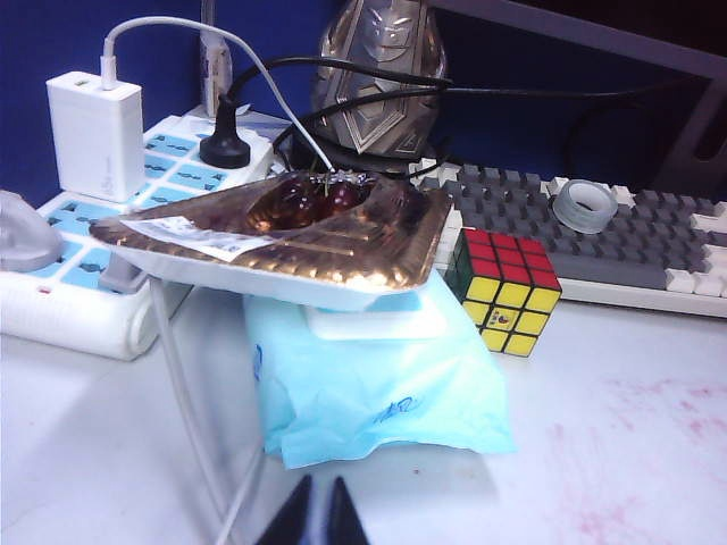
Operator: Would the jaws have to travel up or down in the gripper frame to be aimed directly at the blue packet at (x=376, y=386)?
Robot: For pointing at the blue packet at (x=376, y=386), the required vertical shift in the end effector's frame is down.
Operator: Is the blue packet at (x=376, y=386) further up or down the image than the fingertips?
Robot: In the image, the blue packet at (x=376, y=386) appears further up.
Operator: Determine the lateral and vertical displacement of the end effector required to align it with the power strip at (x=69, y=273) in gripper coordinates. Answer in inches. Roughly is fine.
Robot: It's 6 in to the left and 2 in down in the gripper's frame.
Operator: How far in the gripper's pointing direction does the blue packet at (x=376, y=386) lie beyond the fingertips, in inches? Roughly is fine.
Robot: Something like 4 in.
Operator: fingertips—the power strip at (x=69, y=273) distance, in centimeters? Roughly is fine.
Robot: roughly 23 cm
